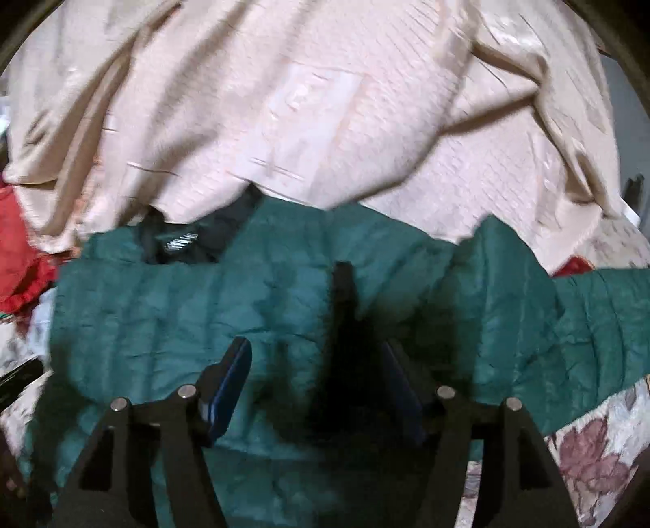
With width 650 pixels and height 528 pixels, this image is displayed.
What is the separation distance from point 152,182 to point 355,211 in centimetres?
26.2

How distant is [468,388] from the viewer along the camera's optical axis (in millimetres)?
114

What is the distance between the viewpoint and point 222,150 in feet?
0.88

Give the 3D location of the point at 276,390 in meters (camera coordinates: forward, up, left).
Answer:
(0.156, -0.077, 0.026)

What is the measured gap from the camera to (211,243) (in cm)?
22.5

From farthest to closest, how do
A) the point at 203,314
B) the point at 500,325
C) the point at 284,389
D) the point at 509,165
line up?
the point at 509,165 → the point at 203,314 → the point at 284,389 → the point at 500,325

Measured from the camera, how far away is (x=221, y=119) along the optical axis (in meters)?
0.26

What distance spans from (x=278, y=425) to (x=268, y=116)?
314 mm

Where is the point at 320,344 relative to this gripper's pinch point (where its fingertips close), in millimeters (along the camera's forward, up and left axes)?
(37, -9, -3)

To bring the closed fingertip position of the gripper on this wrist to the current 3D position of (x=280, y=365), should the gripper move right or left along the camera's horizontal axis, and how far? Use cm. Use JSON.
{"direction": "left", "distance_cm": 2.5}

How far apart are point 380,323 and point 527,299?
11.3 centimetres

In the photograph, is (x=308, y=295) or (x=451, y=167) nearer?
(x=308, y=295)

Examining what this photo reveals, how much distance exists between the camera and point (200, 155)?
0.27 meters

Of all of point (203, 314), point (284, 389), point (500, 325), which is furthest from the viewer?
point (203, 314)

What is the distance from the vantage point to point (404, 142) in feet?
0.70

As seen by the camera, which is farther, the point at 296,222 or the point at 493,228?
the point at 296,222

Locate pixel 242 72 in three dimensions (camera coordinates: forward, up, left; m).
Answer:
(0.230, 0.264, 0.093)

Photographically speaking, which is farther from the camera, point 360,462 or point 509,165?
point 509,165

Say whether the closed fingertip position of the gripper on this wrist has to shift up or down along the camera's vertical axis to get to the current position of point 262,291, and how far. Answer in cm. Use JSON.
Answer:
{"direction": "up", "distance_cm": 2.5}

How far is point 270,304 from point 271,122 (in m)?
0.21

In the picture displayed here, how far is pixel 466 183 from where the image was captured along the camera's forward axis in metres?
0.24

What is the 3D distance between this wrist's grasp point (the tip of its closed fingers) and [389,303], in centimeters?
6.0

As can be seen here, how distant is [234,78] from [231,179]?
5.68 inches

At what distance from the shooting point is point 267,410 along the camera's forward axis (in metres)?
0.15

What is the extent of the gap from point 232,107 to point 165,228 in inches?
6.92

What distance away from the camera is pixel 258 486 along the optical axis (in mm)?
115

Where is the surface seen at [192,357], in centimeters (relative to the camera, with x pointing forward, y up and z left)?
(16.8, -6.1, 9.3)
